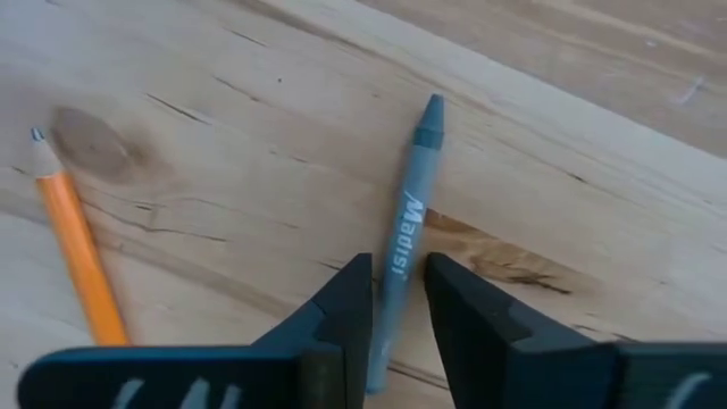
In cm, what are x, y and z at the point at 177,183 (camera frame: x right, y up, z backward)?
(-5.6, 0.7, -10.7)

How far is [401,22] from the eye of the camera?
98mm

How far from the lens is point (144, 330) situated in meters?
0.116

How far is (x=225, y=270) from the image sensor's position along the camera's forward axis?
111 millimetres

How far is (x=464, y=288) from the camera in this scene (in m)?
0.082

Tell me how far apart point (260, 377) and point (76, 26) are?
0.381 feet

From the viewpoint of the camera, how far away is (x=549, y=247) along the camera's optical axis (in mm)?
107

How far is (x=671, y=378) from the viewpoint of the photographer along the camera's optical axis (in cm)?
3.6

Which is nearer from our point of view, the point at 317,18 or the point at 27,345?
the point at 317,18

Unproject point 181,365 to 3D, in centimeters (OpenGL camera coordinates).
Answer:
(-1.8, -1.5, -3.5)

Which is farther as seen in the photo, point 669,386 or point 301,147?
point 301,147

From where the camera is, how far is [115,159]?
107 millimetres

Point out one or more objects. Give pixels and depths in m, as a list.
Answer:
- orange pencil (77,250): 0.110 m

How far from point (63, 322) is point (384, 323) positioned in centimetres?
10.3

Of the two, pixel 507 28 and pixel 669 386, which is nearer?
pixel 669 386

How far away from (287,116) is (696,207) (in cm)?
11.8

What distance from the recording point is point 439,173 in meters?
0.104

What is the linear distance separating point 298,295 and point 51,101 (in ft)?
0.296
